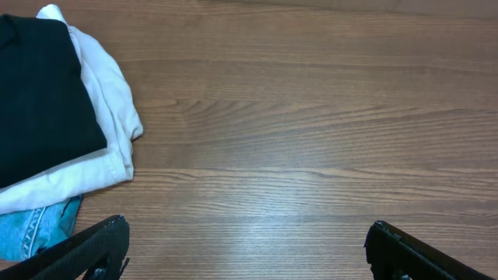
[INFO] fingertip plane to the blue cloth @ (35, 229) (cm): 14.7
